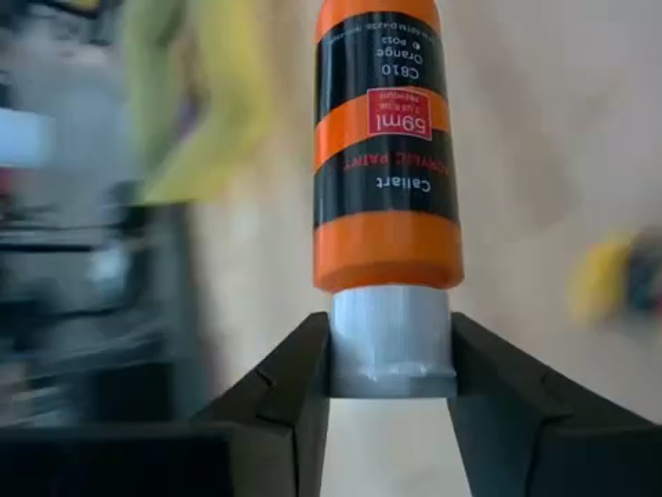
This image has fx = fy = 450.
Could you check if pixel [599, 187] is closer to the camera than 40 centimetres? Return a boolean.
true
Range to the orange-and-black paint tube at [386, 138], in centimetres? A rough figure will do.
10 centimetres
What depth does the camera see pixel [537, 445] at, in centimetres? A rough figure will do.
6 centimetres
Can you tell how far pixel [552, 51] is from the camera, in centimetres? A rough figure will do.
22 centimetres
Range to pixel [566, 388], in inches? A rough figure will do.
3 inches
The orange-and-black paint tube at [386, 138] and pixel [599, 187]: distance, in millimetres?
154 millimetres
